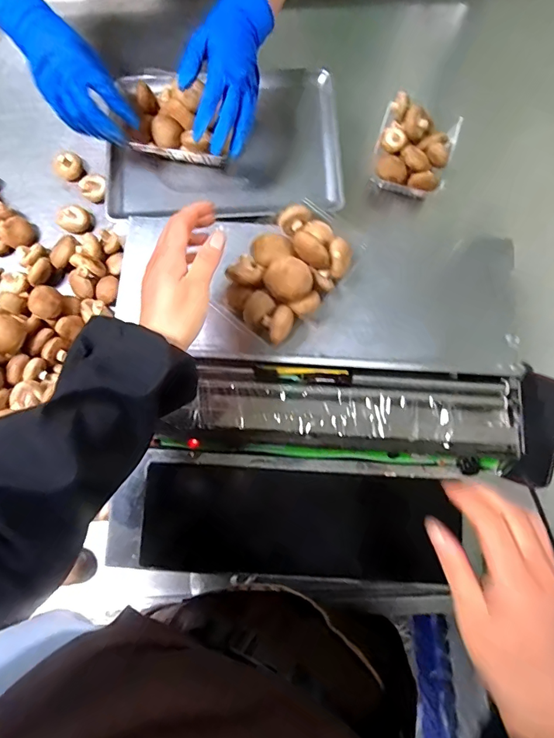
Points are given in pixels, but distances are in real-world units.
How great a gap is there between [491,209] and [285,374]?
82.5 centimetres

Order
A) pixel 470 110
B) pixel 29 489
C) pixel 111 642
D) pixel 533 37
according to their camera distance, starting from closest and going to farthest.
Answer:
pixel 111 642, pixel 29 489, pixel 533 37, pixel 470 110

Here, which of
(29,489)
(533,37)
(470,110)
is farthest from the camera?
(470,110)

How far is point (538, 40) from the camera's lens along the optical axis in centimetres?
85.3

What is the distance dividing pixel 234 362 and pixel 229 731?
1.158 feet

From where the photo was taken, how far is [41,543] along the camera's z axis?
333 millimetres

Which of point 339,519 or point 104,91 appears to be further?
point 339,519

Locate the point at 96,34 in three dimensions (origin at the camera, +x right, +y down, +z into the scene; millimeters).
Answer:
(-334, -618, 809)

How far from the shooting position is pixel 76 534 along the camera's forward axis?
1.205 ft

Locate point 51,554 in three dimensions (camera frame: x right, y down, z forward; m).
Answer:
(-0.177, 0.146, 0.343)

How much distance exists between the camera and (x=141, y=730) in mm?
202

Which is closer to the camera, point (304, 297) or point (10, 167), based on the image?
point (304, 297)

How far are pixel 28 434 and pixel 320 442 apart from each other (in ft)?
0.988

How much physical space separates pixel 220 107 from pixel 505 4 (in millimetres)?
708

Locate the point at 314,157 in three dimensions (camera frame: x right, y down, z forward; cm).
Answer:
(5.4, -30.5, 63.1)

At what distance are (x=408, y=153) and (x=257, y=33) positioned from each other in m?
0.284

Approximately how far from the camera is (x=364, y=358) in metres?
0.519

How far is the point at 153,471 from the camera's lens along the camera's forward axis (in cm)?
55.3

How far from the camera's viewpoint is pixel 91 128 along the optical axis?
546 mm

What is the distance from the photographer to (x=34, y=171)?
75.5cm

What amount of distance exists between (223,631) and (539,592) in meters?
0.243

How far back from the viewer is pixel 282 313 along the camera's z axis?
0.487m

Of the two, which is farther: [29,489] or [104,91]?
[104,91]
